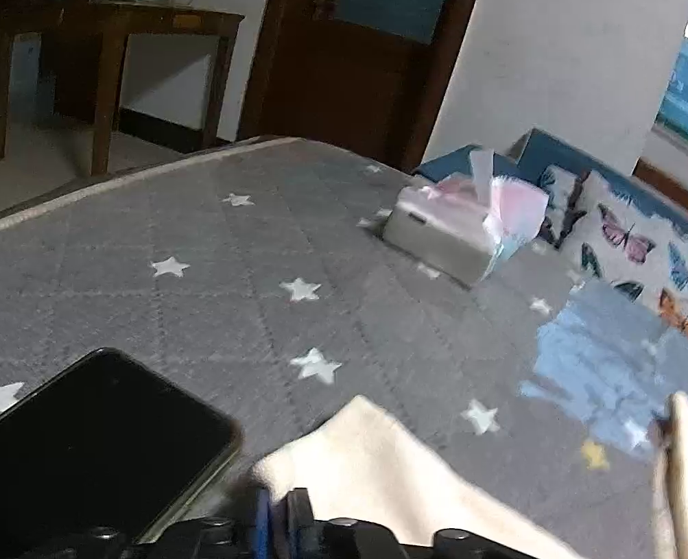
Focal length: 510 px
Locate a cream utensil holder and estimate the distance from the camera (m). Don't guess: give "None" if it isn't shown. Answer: None
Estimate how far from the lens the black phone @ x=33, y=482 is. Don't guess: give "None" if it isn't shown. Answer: Around 0.134 metres
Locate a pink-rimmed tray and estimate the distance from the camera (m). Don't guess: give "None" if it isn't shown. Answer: None
